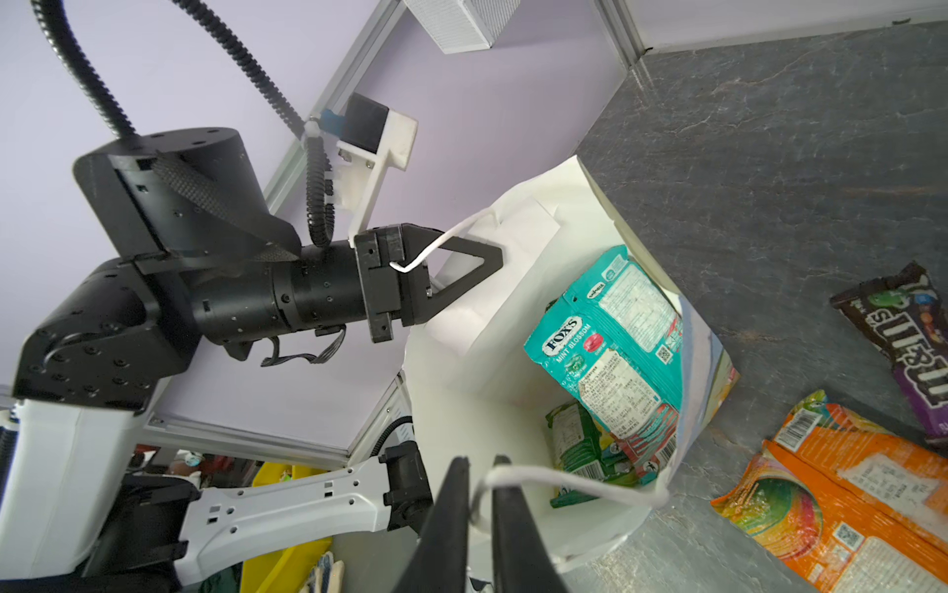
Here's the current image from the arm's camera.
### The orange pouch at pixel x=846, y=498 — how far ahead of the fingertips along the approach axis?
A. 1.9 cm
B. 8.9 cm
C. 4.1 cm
B.

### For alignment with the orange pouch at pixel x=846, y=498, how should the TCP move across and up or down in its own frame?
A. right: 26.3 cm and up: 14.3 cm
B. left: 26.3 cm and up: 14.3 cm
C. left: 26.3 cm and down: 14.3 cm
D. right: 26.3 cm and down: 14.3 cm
D.

